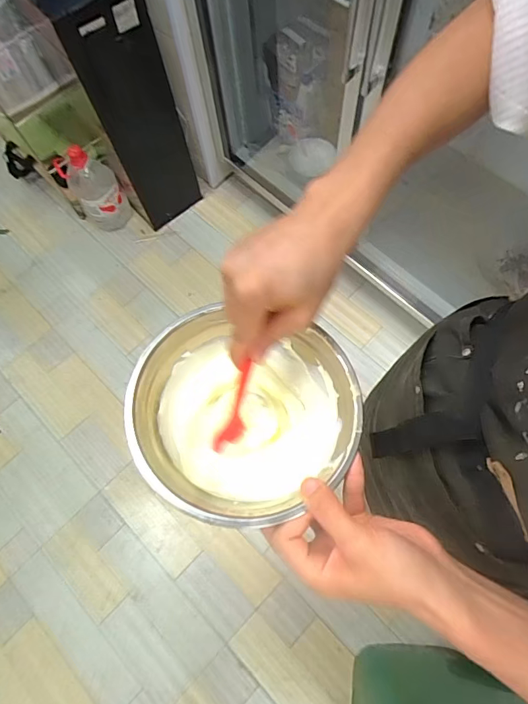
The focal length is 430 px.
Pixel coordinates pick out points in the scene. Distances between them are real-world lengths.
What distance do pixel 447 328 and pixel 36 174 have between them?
6.006 feet

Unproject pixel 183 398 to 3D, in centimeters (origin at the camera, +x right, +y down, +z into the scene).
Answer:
(-7.6, 4.4, 40.5)

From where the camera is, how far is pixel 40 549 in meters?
1.298

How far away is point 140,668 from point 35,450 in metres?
0.721

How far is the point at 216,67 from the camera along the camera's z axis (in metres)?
1.365

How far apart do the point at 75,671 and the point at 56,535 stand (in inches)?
14.38

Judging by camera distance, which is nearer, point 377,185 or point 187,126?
point 377,185

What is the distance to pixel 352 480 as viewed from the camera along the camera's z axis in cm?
34.1

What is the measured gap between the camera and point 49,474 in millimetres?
1378

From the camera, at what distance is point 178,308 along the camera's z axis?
153.9cm

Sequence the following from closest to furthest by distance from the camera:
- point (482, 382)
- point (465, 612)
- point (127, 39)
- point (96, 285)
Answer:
point (465, 612) → point (482, 382) → point (127, 39) → point (96, 285)

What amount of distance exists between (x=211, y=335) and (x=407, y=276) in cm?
108.7

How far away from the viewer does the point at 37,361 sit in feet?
4.950

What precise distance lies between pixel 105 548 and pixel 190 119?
1397 mm

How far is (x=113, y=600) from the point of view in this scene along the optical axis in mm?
1235

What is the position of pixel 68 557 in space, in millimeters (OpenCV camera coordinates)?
(-587, 619, 1289)

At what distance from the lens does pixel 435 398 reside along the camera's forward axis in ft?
1.449

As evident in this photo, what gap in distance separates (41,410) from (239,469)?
128.9 cm

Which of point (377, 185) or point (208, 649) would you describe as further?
point (208, 649)

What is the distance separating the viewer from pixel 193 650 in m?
1.188

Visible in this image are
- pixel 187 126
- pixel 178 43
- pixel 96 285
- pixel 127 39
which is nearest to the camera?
pixel 127 39

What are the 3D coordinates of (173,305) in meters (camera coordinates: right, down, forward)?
(-0.325, -0.168, 1.544)

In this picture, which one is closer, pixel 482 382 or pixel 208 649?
pixel 482 382
